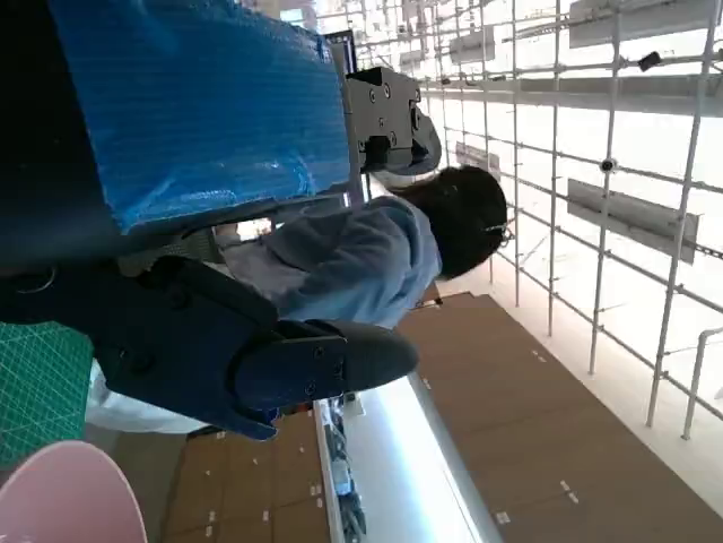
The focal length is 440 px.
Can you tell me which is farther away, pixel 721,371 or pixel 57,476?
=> pixel 721,371
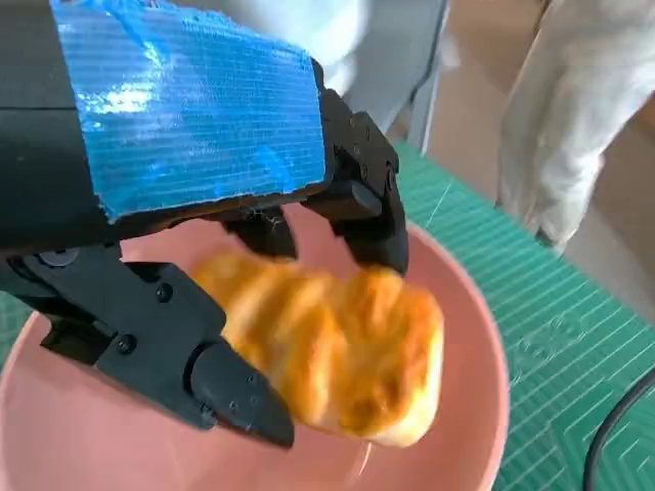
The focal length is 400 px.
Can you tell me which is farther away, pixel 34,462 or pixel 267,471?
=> pixel 267,471
